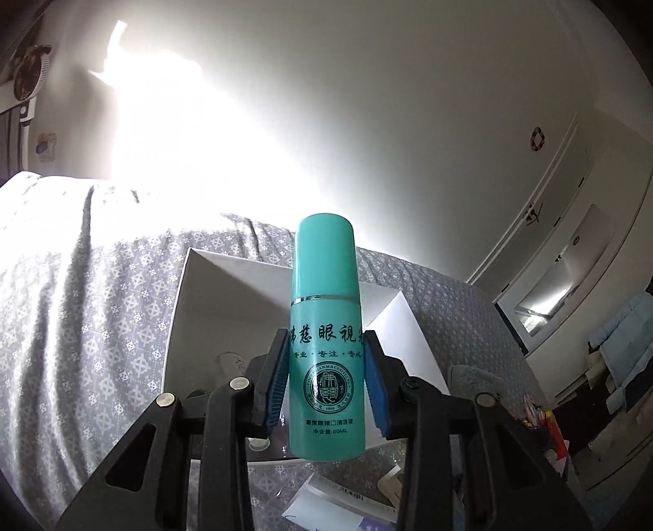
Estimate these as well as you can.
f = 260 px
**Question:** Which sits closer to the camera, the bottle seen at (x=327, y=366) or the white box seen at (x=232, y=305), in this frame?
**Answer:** The bottle

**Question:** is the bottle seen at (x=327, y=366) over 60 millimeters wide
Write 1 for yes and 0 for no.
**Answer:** 0

